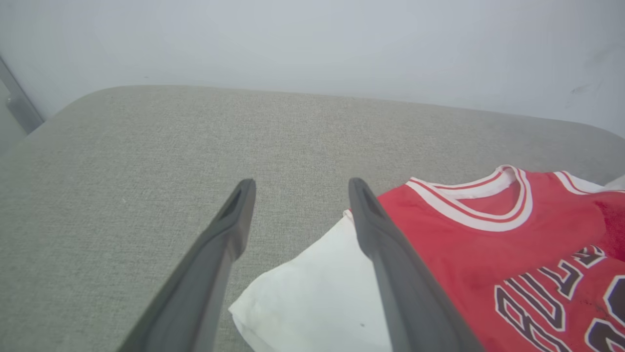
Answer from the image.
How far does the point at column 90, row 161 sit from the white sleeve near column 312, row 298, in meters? 0.277
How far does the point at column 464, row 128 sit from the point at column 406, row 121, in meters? 0.098
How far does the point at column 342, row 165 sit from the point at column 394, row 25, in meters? 0.395
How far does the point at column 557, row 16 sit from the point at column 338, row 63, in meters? 0.496
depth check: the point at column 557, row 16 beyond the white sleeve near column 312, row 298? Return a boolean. True
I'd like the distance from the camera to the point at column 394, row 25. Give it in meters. 0.498
